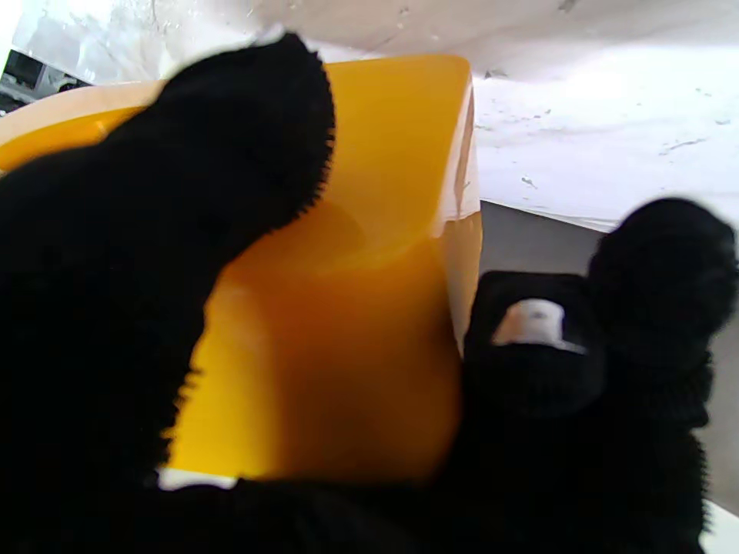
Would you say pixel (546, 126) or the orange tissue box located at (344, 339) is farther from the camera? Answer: That's pixel (546, 126).
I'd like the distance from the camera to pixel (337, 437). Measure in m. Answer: Somewhere near 0.092 m.
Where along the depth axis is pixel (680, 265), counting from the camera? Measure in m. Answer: 0.062 m.
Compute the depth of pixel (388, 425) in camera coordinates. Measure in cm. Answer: It's 8.7 cm away.
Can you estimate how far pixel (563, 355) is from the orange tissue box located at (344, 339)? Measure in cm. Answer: 3.9 cm
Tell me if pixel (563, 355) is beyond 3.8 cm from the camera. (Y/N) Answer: Y
